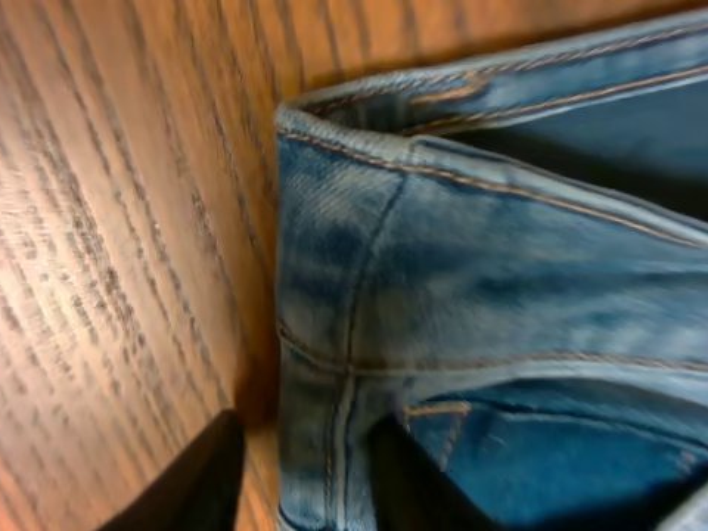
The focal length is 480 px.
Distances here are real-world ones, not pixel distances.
1. How far from point [685, 239] is point [160, 440]?
10.6 cm
2. I need to know which is nearer the camera, point [627, 505] or point [695, 191].
point [695, 191]
3. How far away from the viewer does point [339, 136] sit?
7.5 cm
4. What is the true 3D distance from point [241, 95] to point [28, 102]?
3.5 cm
5. Taking depth into account, what's the distance between point [695, 191] and point [627, 505]?
7.0 cm
6. Need the camera-distance difference: point [160, 440] minus point [241, 95].
2.1 cm
7. Point [28, 102] is how far from the camera?
7.4 cm
8. i need the depth for point [685, 239]
8.3 cm
